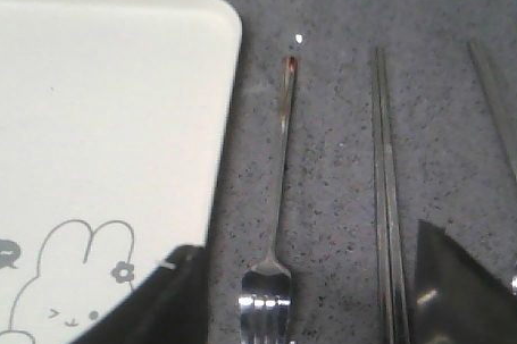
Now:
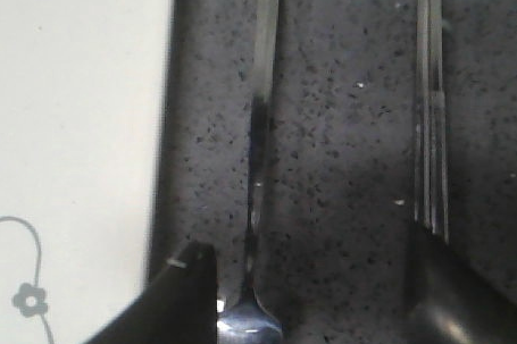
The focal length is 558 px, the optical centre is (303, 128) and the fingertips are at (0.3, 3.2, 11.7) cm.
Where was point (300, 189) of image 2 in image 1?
[303, 204]
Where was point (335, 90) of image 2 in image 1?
[325, 148]
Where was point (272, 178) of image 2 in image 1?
[285, 198]
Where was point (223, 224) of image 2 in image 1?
[253, 225]
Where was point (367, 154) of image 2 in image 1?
[346, 183]
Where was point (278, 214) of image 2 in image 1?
[289, 219]
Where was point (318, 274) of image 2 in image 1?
[315, 256]
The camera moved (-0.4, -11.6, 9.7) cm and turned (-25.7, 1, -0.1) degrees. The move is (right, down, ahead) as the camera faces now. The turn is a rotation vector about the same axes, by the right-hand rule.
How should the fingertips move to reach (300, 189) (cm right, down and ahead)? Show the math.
Match in image 1: (303, 204)
Lens distortion: small
Corrected for the turn = (303, 204) rotated by (25.7, -1, 0.1) degrees = (293, -53)
Shift in y = -53 - 189 = -242 px
Pixels from centre = -53 - 128 = -181 px
Depth = (focal length * move down - pixels from centre * move ahead) / shift = (558 * (-11.6) - (-181) * 9.7) / (-242) = (-6472.8 - (-1755.7)) / (-242) = -4717.1 / (-242) = 19.5 cm
Right of the camera = (x - centre x) * depth / focal length = (300 - 303) * 19.5 / 558 = -0.1 cm
Down from the camera = (y - centre y) * depth / focal length = (189 - 128) * 19.5 / 558 = 2.1 cm
From the fingertips = (right, down, depth) - fingertips = (-0.1, 2.1, 19.5) - (0.3, 3.2, 11.7) = (-0.4, -1.1, 7.8) cm
Between the fingers? no
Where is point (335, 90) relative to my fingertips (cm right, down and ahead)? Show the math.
Match in image 1: (325, 148)
Lens distortion: small
Corrected for the turn = (325, 148) rotated by (25.7, -1, 0.1) degrees = (317, -116)
Shift in y = -116 - 90 = -206 px
Pixels from centre = -116 - 128 = -244 px
Depth = (focal length * move down - pixels from centre * move ahead) / shift = (558 * (-11.6) - (-244) * 9.7) / (-206) = (-6472.8 - (-2366.8)) / (-206) = -4106 / (-206) = 19.9 cm
Right of the camera = (x - centre x) * depth / focal length = (335 - 303) * 19.9 / 558 = 1.1 cm
Down from the camera = (y - centre y) * depth / focal length = (90 - 128) * 19.9 / 558 = -1.4 cm
From the fingertips = (right, down, depth) - fingertips = (1.1, -1.4, 19.9) - (0.3, 3.2, 11.7) = (0.8, -4.6, 8.2) cm
Between the fingers? no
